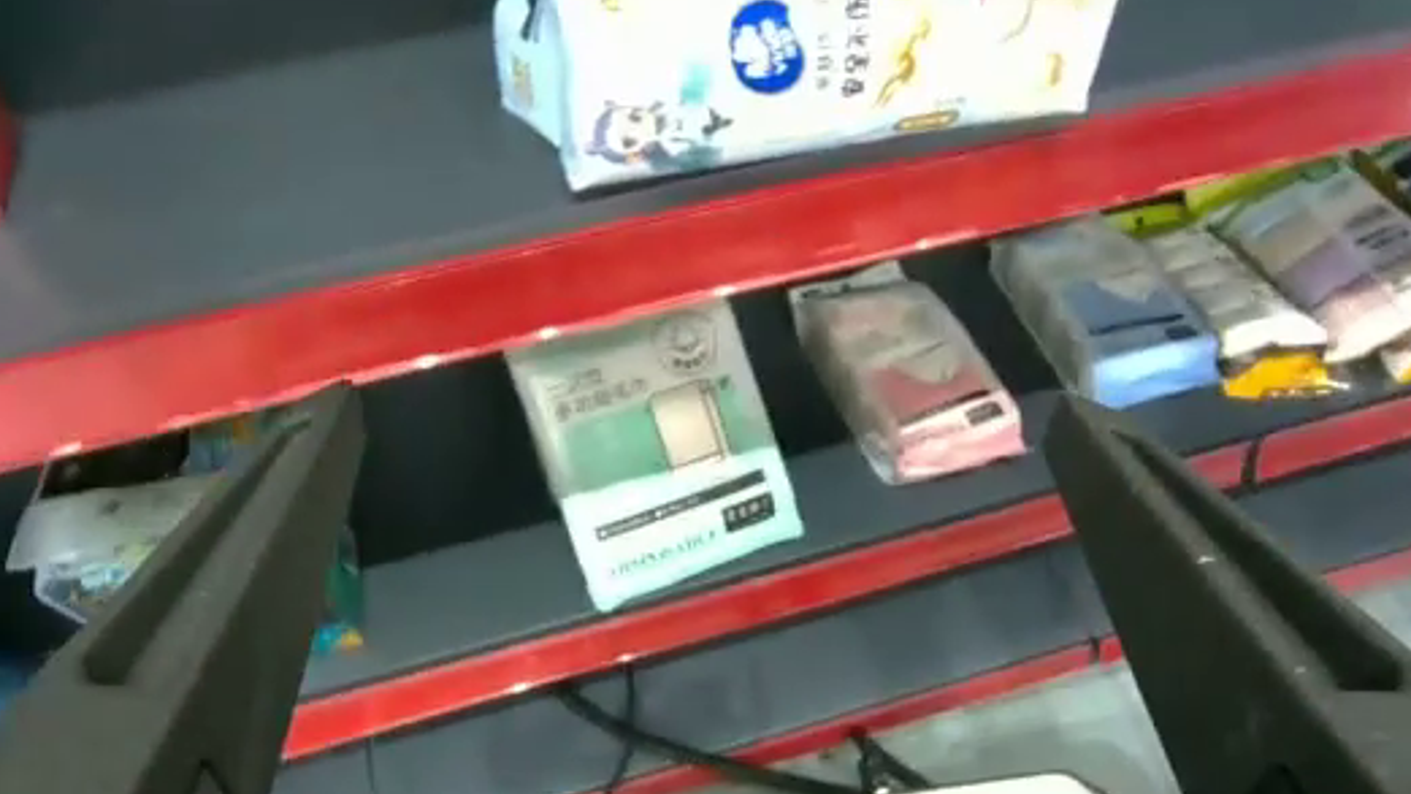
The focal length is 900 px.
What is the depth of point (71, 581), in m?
0.568
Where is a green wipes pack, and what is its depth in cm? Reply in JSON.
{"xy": [635, 391], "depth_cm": 69.4}
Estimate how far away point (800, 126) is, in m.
0.326
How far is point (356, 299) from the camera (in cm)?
34.2
